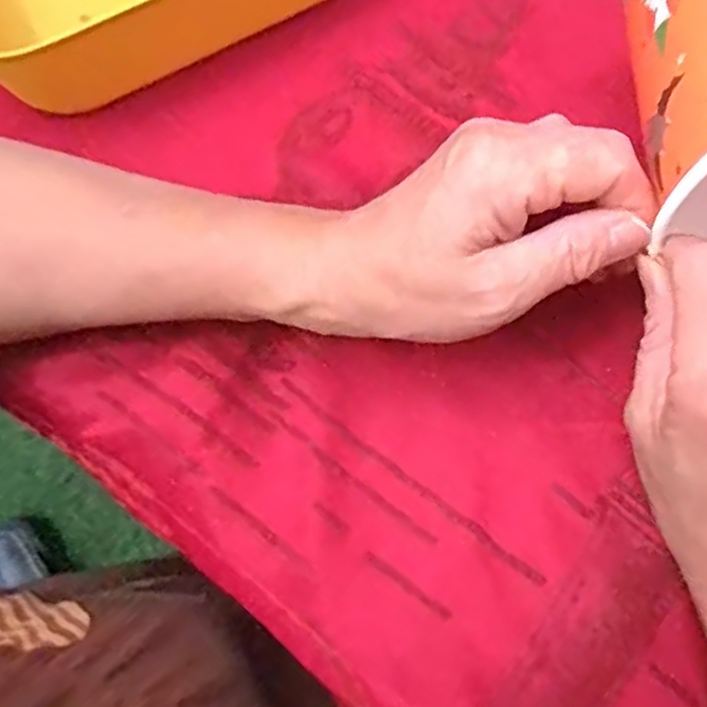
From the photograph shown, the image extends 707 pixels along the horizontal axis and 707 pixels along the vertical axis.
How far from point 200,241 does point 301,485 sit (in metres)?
0.102

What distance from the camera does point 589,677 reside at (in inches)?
10.54

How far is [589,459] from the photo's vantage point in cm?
28.9

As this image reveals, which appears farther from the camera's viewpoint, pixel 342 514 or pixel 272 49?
pixel 272 49

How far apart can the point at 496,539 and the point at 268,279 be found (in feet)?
0.428

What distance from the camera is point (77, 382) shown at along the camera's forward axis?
330 mm

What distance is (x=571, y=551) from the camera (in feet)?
0.920

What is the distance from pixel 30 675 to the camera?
0.844 ft

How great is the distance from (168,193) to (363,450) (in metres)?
0.122

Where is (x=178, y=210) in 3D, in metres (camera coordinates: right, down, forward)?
(-0.059, -0.051, 0.277)

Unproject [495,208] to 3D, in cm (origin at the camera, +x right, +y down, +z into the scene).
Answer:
(4.5, -4.5, 22.5)

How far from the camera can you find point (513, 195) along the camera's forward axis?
223 mm

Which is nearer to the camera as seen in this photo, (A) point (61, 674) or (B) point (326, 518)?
(A) point (61, 674)

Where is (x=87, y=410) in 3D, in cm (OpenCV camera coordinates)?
(-10.3, 2.2, 32.9)

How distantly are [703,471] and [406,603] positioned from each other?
0.418ft

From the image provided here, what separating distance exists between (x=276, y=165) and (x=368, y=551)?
0.567 feet

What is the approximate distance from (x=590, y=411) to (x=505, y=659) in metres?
0.099

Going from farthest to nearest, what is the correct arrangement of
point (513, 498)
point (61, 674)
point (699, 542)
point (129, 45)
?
1. point (129, 45)
2. point (513, 498)
3. point (61, 674)
4. point (699, 542)

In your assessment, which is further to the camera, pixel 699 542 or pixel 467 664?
pixel 467 664

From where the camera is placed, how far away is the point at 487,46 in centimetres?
35.0

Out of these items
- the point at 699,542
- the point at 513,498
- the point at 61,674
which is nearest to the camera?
the point at 699,542

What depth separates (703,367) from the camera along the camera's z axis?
0.201 m

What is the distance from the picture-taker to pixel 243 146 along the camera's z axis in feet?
1.140
